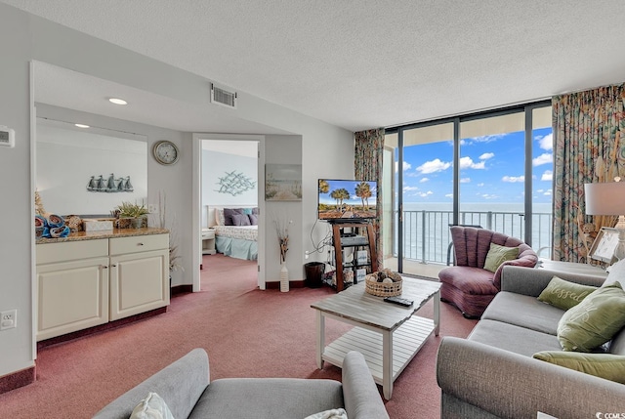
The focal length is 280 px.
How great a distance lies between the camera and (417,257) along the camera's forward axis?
17.0 feet

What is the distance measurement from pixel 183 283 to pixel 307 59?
3115 millimetres

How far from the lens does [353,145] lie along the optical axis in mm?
4844

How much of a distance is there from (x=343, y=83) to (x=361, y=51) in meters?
0.61

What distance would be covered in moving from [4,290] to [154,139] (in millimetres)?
2156

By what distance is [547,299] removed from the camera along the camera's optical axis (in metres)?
2.03

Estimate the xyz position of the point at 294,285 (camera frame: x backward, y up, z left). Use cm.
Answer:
(-389, -108, 26)

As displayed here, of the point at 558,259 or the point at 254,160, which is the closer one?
the point at 558,259

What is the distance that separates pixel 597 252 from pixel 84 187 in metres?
5.11

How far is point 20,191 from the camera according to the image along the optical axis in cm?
178

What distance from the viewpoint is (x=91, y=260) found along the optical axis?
2.42 m

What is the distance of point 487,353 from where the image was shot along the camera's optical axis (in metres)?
1.08

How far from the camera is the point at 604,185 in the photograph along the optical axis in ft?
7.35

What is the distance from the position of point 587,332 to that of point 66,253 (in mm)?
3520

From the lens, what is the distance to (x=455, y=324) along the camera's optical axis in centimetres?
268

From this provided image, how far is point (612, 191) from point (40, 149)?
5.00 metres

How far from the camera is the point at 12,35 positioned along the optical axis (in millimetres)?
1736

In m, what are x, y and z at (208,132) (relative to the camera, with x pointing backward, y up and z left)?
(-3.67, 1.03, 1.39)

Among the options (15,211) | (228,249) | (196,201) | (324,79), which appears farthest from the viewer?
(228,249)

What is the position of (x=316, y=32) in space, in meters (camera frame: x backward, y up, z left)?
(-1.98, 1.27, -0.03)

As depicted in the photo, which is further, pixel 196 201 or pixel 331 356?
pixel 196 201

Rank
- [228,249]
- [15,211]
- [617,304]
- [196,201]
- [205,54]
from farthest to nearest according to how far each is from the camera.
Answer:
[228,249]
[196,201]
[205,54]
[15,211]
[617,304]

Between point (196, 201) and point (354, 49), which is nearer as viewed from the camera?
point (354, 49)
